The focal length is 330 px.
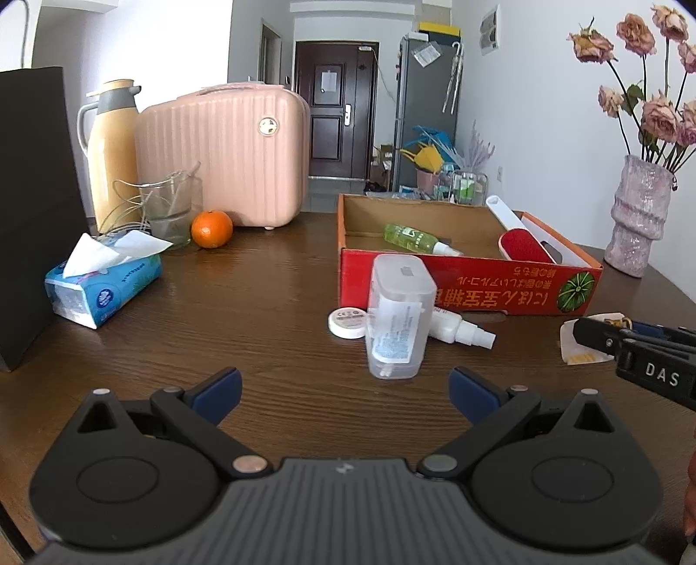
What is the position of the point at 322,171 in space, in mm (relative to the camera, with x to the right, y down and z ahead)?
(-354, -1769, 4665)

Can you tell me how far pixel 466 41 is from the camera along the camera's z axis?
2.09m

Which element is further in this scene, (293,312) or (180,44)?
(180,44)

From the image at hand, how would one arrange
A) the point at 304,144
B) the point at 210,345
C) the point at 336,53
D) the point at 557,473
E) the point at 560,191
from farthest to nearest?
the point at 336,53, the point at 560,191, the point at 304,144, the point at 210,345, the point at 557,473

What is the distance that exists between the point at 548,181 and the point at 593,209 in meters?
0.37

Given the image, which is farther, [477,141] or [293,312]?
[477,141]

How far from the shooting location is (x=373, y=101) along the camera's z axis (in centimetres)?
408.2

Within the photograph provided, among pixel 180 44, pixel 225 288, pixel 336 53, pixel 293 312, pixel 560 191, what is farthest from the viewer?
pixel 336 53

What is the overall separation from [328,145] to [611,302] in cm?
465.2

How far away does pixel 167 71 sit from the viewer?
2076 mm

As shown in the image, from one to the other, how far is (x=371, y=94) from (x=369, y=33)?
0.96 m

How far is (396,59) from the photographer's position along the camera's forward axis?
145.48 inches

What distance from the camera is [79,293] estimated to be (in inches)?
10.00

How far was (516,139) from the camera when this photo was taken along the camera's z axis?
148.1 centimetres

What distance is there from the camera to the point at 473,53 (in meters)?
1.98

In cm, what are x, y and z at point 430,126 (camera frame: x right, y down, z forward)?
(79.1, -152.7, 269.8)

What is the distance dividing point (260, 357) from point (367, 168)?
183.37 inches

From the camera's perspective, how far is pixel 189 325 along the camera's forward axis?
30.3cm

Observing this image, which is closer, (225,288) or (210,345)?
(210,345)

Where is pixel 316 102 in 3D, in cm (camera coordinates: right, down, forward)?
(-42.9, -270.1, 414.2)

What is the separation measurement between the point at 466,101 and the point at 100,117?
2.73 metres

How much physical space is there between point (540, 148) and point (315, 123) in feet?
12.44

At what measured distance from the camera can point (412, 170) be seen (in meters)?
2.85
